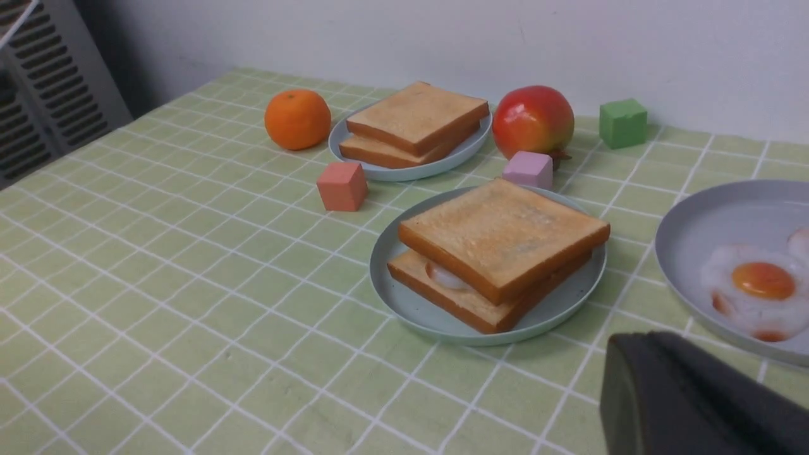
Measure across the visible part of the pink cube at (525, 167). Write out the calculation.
Physical size ~ 4.2 cm
Opposite edges: (507, 164), (552, 173)
Apparent size = sqrt((552 - 507)**2 + (173 - 164)**2) = 46 px
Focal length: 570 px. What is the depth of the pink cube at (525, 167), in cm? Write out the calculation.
Depth = focal length * physical size / apparent size = 570 * 4.2 / 46 = 52.0 cm
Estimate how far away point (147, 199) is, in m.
0.667
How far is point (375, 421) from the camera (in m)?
0.372
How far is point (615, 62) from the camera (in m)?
0.597
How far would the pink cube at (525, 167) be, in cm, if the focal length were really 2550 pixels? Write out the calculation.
Depth = focal length * physical size / apparent size = 2550 * 4.2 / 46 = 232.8 cm
